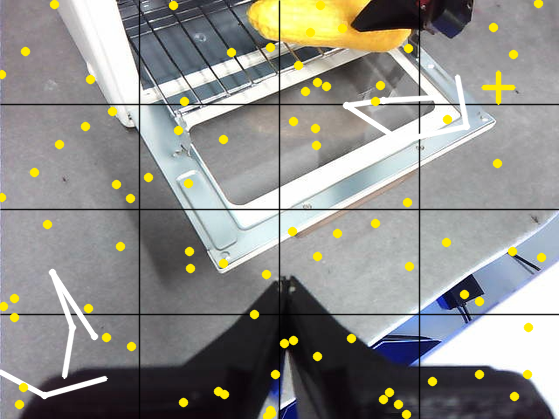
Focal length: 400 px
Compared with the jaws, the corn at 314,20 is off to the right.
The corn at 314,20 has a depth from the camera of three hundred seventeen millimetres.
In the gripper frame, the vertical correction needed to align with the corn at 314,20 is one hundred two millimetres up.
